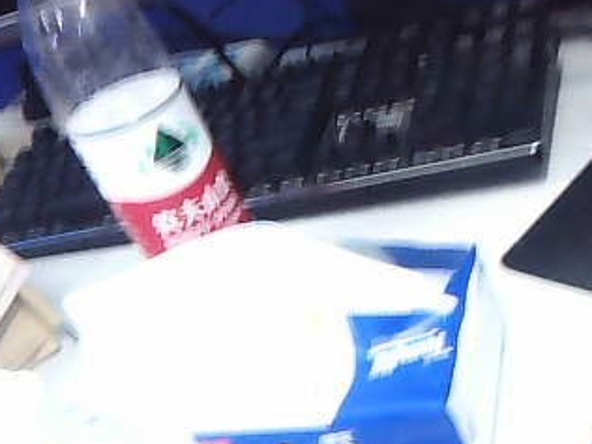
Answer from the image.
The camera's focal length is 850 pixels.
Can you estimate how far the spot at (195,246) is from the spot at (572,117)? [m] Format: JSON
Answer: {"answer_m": 0.279}
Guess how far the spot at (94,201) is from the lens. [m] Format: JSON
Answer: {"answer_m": 0.599}
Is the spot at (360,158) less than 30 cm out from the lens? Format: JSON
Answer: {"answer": false}
